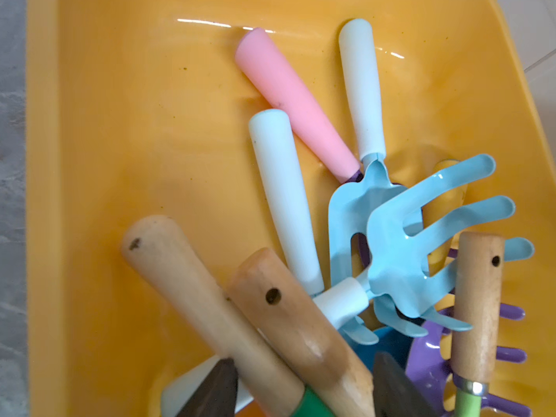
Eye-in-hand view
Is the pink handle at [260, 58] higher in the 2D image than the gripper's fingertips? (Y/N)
Y.
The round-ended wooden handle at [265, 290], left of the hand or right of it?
Left for the round-ended wooden handle at [265, 290].
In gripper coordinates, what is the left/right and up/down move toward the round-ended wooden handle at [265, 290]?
The gripper should go 0.6 inches left and 0.9 inches up.
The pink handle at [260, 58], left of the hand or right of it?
Left for the pink handle at [260, 58].
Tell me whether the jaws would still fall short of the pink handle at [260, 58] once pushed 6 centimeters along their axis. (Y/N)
Y.
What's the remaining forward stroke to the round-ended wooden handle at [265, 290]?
About 0.4 inches.
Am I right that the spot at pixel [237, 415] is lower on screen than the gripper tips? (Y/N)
Y.
